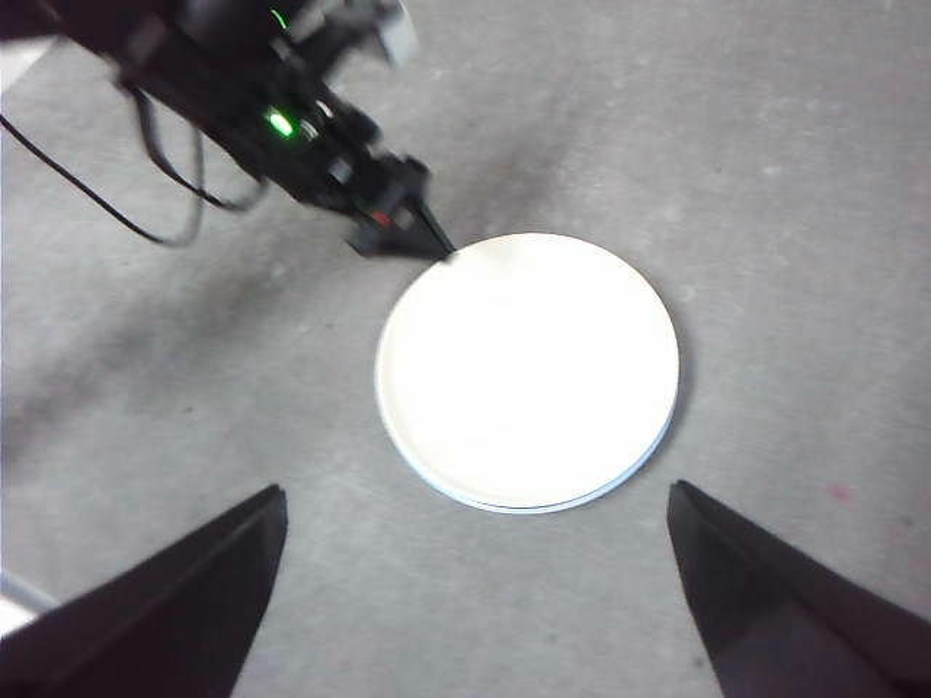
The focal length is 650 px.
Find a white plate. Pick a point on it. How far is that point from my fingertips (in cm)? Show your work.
Where the fingertips would meet: at (482, 504), depth ≈ 12.3 cm
White plate: at (528, 359), depth ≈ 47.7 cm
Ahead = object depth − fingertip depth = 47.7 − 12.3 = 35.4 cm
Right of the fingertips ≈ 3.7 cm
Down from the fingertips ≈ -2.0 cm
Straight-line distance = √(ahead² + right² + down²) = √(35.4² + 3.7² + (-2.0)²) = 35.6 cm
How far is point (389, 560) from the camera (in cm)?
42.0
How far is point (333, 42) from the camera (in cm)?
34.4
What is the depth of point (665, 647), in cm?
37.2
